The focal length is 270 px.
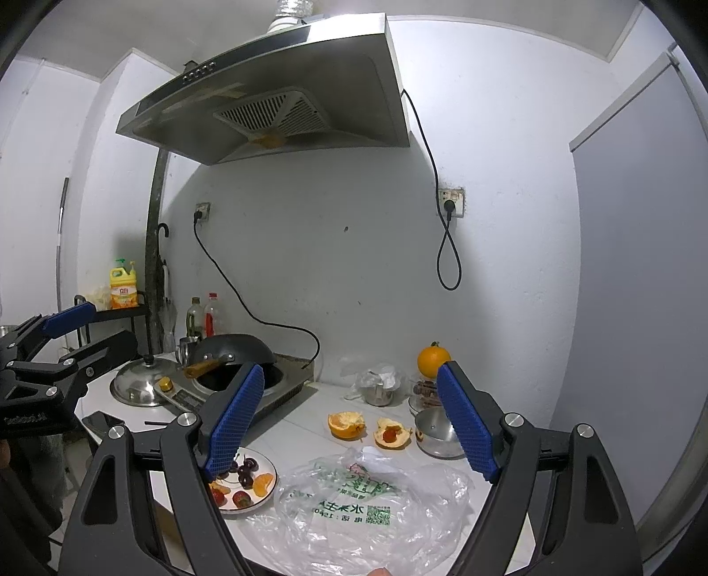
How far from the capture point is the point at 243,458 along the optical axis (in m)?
0.456

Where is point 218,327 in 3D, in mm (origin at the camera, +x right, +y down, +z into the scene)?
(-526, 153, 993)

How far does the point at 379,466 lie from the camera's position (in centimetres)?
41.5

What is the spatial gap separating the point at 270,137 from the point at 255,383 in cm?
84.8

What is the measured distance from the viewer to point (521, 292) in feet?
2.445

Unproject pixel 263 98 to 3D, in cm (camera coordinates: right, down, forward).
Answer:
(-24.7, -54.2, 60.6)

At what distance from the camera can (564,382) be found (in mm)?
696

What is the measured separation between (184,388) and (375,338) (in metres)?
0.608

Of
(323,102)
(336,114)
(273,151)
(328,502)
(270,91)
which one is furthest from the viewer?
(273,151)

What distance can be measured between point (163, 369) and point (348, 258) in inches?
28.39

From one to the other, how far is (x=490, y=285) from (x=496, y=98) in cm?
69.0

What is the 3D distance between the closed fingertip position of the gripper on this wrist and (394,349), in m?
0.769

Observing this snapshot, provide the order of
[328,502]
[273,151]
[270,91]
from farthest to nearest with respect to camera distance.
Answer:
[273,151], [270,91], [328,502]

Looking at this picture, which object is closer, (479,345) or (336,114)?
(336,114)

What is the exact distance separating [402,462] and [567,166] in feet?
3.447

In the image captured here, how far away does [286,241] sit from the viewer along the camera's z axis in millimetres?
954

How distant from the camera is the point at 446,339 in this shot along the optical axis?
2.693ft

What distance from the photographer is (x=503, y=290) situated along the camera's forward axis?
0.762 metres

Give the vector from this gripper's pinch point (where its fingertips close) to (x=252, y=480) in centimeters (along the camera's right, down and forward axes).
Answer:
(-18.3, 31.6, 26.0)

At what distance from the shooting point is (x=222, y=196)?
1.030 m

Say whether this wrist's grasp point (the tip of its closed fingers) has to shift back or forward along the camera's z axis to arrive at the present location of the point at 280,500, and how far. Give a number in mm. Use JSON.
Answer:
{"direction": "forward", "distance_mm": 236}

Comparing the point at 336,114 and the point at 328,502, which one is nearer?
the point at 328,502

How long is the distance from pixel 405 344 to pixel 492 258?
0.392 metres

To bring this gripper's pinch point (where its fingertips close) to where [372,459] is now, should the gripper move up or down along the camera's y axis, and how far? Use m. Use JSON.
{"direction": "down", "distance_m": 0.268}

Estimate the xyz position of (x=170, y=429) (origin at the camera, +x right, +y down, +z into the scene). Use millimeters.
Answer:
(-62, 48, 69)

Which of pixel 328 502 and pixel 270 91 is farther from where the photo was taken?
pixel 270 91

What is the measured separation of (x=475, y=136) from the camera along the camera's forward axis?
2.450ft
